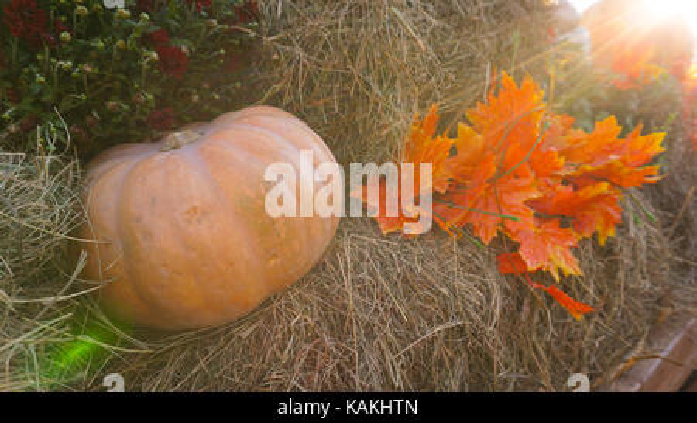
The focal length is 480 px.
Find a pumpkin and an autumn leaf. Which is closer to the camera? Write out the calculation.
Pumpkin: pixel (200, 222), depth ≈ 51.4 cm
Autumn leaf: pixel (584, 208), depth ≈ 74.0 cm
Compare the depths: 51.4 < 74.0
Closer to the camera: pumpkin
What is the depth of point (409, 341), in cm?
60.4
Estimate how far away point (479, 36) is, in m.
0.820
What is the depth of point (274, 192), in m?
0.548
